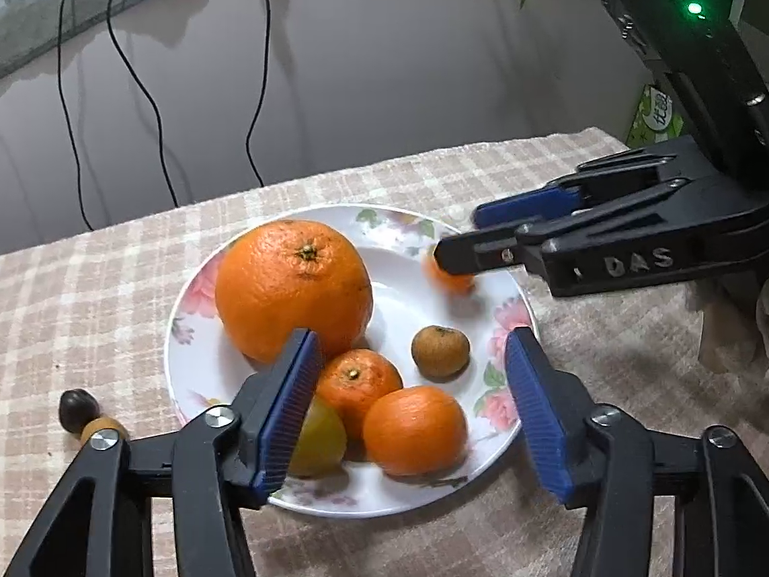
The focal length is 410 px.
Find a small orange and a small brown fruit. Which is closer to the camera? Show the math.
Small orange: pixel (355, 378), depth: about 15.5 cm
Small brown fruit: pixel (441, 352), depth: about 18.4 cm
Compare the depths: 15.5 < 18.4
Answer: small orange
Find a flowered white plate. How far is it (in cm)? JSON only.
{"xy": [206, 370], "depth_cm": 16.3}
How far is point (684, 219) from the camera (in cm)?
10.3
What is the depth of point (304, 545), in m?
0.126
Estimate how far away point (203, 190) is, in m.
0.476
